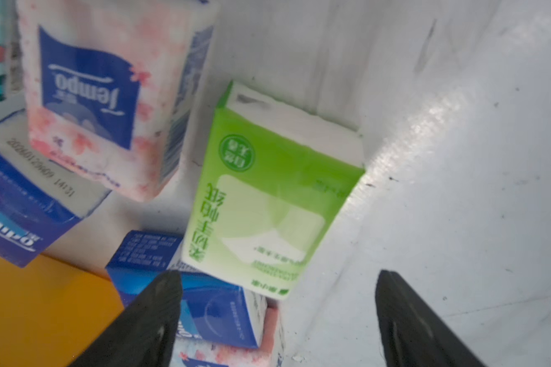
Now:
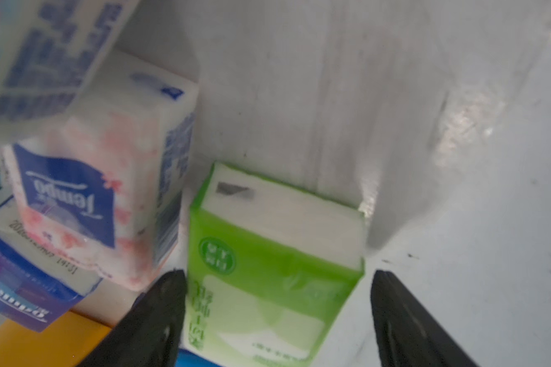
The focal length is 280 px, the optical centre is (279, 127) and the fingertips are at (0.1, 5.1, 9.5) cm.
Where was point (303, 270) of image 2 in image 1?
[314, 166]
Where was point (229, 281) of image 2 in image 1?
[244, 179]
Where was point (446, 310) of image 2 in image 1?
[416, 231]
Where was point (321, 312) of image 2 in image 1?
[324, 209]
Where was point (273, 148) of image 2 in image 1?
[280, 71]
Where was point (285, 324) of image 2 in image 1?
[290, 222]
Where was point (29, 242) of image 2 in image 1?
[27, 161]
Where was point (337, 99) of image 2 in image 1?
[343, 23]
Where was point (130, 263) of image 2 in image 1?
[142, 167]
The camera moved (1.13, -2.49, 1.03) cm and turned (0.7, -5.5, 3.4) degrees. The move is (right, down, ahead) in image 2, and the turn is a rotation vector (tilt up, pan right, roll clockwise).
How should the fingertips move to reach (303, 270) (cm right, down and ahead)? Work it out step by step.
Match in image 1: (314, 166)
Lens distortion: small
Without the rotation = (314, 166) rotated by (-0.7, 5.5, -3.4) degrees = (344, 167)
Parallax in y = 167 - 270 = -103 px
Pixels from centre = 167 - 127 = 40 px
Depth = (focal length * move down - pixels from centre * move ahead) / parallax = (280 * (-2.49) - 40 * 1.03) / (-103) = (-697.2 - 41.2) / (-103) = -738.4 / (-103) = 7.2 cm
Right of the camera ≈ 0.6 cm
Down from the camera ≈ 3.4 cm
From the fingertips = (right, down, depth) - fingertips = (0.6, 3.4, 7.2) - (0.1, 5.1, 9.5) = (0.5, -1.7, -2.3) cm
Is that point where the fingertips would close? no
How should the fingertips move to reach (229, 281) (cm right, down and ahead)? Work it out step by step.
Match in image 1: (244, 179)
Lens distortion: small
Without the rotation = (244, 179) rotated by (-0.7, 5.5, -3.4) degrees = (274, 183)
Parallax in y = 183 - 281 = -98 px
Pixels from centre = 183 - 127 = 56 px
Depth = (focal length * move down - pixels from centre * move ahead) / parallax = (280 * (-2.49) - 56 * 1.03) / (-98) = (-697.2 - 57.68) / (-98) = -754.88 / (-98) = 7.7 cm
Right of the camera ≈ -1.4 cm
Down from the camera ≈ 4.0 cm
From the fingertips = (right, down, depth) - fingertips = (-1.4, 4.0, 7.7) - (0.1, 5.1, 9.5) = (-1.5, -1.1, -1.8) cm
Is that point where the fingertips would close? no
